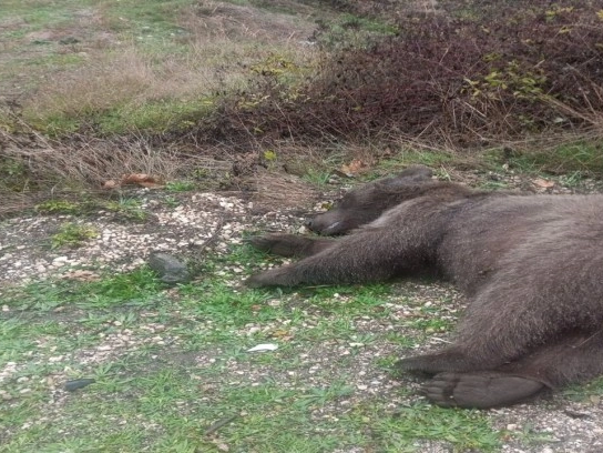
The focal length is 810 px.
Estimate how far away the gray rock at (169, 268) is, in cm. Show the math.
Edge pixels: (149, 255), (188, 279)
True span ≈ 26.1 cm
Apparent span = √((188 - 149)² + (279 - 255)²) = 46 px
Depth = focal length · true span / apparent span = 810 · 26.1 / 46 = 459.6 cm
